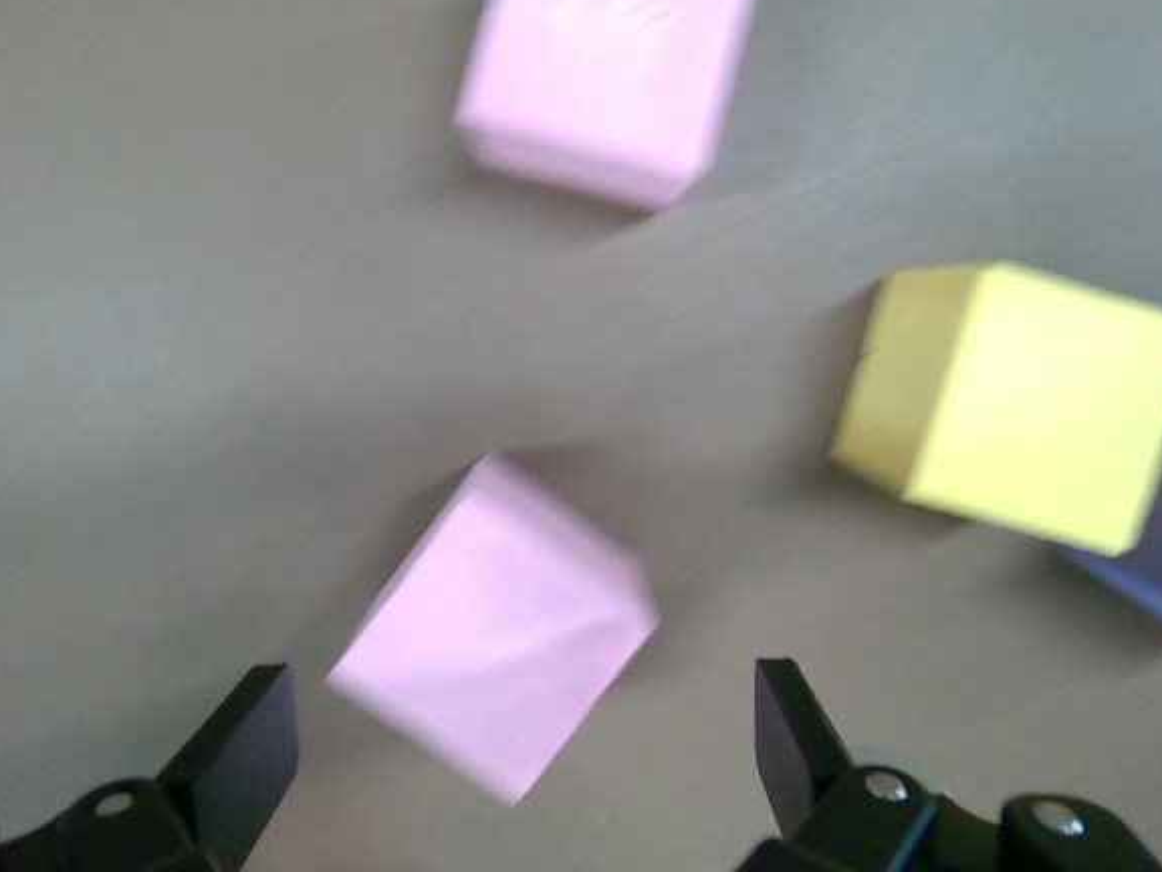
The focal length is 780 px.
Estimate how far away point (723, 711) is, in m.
0.266
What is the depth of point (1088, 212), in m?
0.252
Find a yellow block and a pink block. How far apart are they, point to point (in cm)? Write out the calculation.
Yellow block: at (1015, 408), depth ≈ 19.6 cm
Pink block: at (491, 652), depth ≈ 20.3 cm
Offset in the image plane ≈ 14.8 cm
Depth offset = 20.3 − 19.6 = 0.7 cm
Total distance = √(offset in the image plane² + depth offset²) = √(14.8² + 0.7²) = 14.8 cm
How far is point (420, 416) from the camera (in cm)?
25.4
